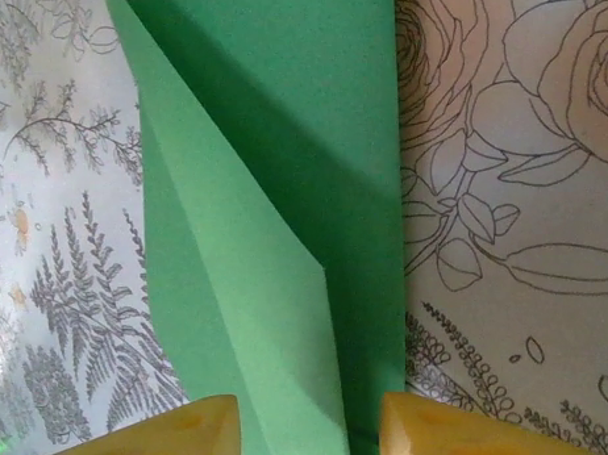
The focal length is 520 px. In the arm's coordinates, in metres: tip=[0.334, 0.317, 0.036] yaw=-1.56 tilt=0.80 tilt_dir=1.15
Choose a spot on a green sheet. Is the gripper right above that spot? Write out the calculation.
Green sheet: at (266, 69)
Where the gripper would land: (349, 396)
Gap right in the image ≈ -0.022 m
Gap up in the image ≈ 0.065 m
Image right, in the arm's axes = (cos(yaw), sin(yaw)) = (cos(-1.56), sin(-1.56)) = (0.011, -1.000)
Image up, in the arm's axes = (-sin(yaw), cos(yaw)) = (1.000, 0.011)
Move = gap right × image right + gap up × image up = -0.022 × (0.011, -1.000) + 0.065 × (1.000, 0.011) = (0.065, 0.023) m
New position = tip + move = (0.334, 0.317) + (0.065, 0.023) = (0.399, 0.340) m
Distance to move = √(0.065² + 0.023²) = 0.069 m
Lined up (within 0.02 m)? 0.069 ≥ 0.02, so no
